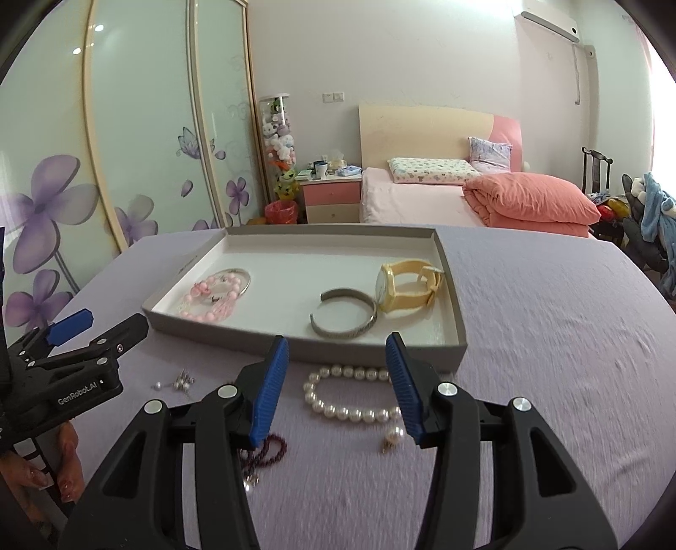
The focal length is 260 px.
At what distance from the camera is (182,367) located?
0.209 meters

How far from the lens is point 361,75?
1.663 metres

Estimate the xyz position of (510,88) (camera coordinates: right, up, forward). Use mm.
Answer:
(1552, 1672, 1487)

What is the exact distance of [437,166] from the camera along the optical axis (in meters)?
1.709

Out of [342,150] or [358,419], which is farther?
[342,150]

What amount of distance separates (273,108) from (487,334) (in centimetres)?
215.2

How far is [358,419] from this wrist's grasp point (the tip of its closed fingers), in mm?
74

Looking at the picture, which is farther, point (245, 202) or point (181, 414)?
point (245, 202)

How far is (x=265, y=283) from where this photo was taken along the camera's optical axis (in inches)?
12.40

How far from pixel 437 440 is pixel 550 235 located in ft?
1.710

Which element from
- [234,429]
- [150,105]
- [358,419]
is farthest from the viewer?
[150,105]

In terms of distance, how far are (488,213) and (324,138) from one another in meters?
1.480

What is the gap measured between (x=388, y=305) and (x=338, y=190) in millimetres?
1793

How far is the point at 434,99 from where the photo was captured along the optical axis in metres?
1.704

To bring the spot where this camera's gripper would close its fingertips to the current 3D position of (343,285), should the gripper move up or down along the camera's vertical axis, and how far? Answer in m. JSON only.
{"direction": "up", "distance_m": 0.024}

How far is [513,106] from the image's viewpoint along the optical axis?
1579 millimetres

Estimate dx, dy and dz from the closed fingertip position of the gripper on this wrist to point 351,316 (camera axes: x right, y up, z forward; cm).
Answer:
(1.3, -0.5, 12.6)

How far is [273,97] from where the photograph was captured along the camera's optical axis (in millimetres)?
1696

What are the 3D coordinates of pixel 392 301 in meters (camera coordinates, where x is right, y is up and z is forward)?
(0.050, -0.024, 0.234)

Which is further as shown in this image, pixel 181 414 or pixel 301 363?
pixel 301 363

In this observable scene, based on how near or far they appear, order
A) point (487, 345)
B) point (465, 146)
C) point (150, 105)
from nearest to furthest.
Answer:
point (487, 345)
point (150, 105)
point (465, 146)

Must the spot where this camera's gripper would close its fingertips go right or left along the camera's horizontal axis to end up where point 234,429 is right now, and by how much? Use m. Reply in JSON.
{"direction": "left", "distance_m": 0.031}

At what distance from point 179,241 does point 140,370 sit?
0.337m

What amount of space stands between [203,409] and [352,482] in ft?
0.397

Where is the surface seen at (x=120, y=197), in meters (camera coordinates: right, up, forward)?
(-0.869, 0.308, 0.740)

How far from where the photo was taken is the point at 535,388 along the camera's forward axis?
15.8 centimetres

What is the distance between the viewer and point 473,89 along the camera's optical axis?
1.583m
